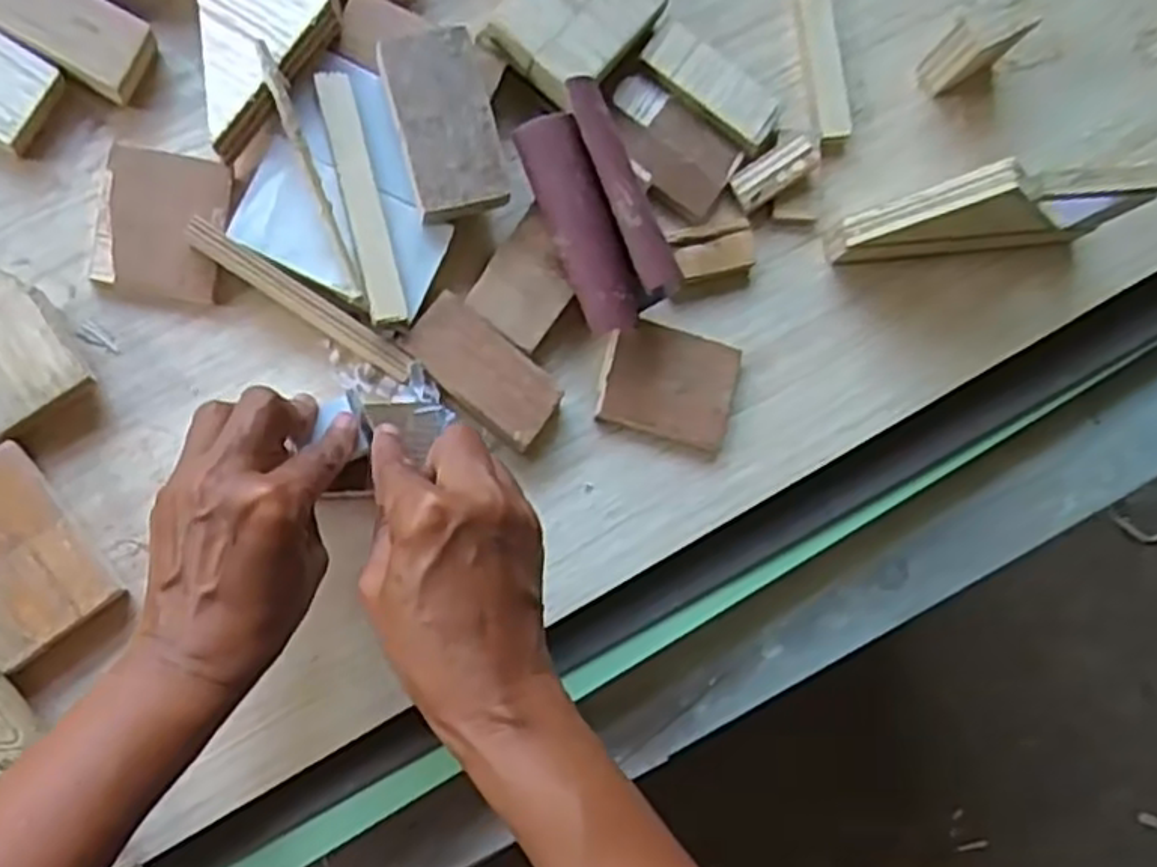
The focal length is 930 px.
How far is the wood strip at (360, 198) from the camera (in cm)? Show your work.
Edge pixels: (329, 72), (392, 326)
Actual size ≈ 11.7 cm
Apparent size = √((392 − 329)² + (326 − 72)²) = 262 px
Depth = focal length × actual size ÷ apparent size = 930 × 11.7 ÷ 262 = 41.5 cm
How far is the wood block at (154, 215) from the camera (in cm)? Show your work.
Edge pixels: (173, 153), (149, 301)
Actual size ≈ 6.9 cm
Apparent size = √((173 − 149)² + (301 − 153)²) = 150 px
Depth = focal length × actual size ÷ apparent size = 930 × 6.9 ÷ 150 = 42.8 cm
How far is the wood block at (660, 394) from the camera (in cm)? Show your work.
Edge pixels: (601, 366), (731, 405)
Actual size ≈ 6.6 cm
Apparent size = √((731 − 601)² + (405 − 366)²) = 136 px
Depth = focal length × actual size ÷ apparent size = 930 × 6.6 ÷ 136 = 45.1 cm
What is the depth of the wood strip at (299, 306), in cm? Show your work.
Edge pixels: (187, 224), (409, 373)
Actual size ≈ 12.1 cm
Apparent size = √((409 − 187)² + (373 − 224)²) = 267 px
Depth = focal length × actual size ÷ apparent size = 930 × 12.1 ÷ 267 = 42.1 cm
